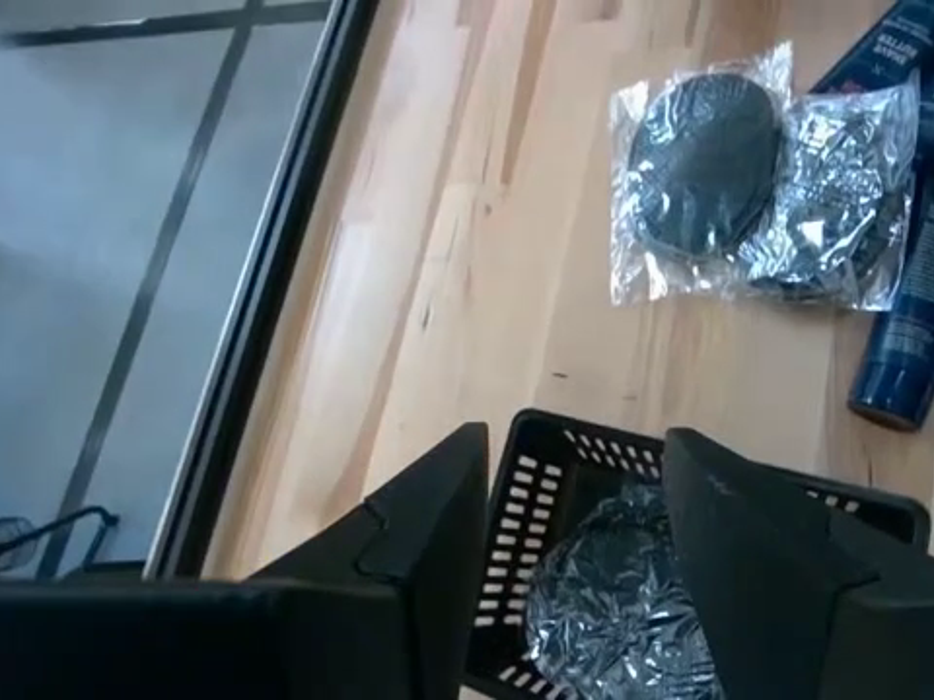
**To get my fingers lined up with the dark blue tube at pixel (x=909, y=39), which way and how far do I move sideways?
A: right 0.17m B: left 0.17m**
A

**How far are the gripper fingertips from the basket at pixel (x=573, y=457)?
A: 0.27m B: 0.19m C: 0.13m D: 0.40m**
B

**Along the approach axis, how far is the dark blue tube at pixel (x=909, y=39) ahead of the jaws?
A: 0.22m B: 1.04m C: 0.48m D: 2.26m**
A

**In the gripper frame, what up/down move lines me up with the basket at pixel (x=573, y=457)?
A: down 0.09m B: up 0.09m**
A

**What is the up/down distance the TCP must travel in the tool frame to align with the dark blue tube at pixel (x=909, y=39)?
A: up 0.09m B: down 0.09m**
A

